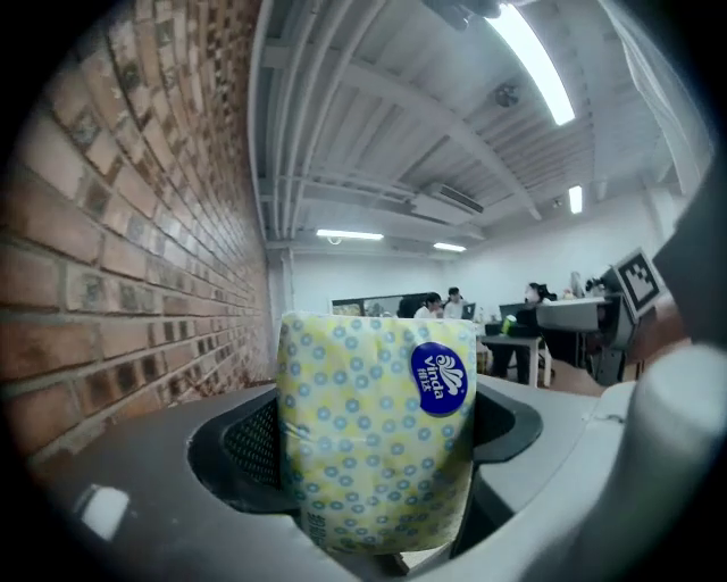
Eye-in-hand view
The camera is separated from point (297, 408) by 69 millimeters.
Seen from the camera, point (420, 392) lies at a depth of 74 millimeters.
The scene depth at point (462, 355) is 82 millimeters.
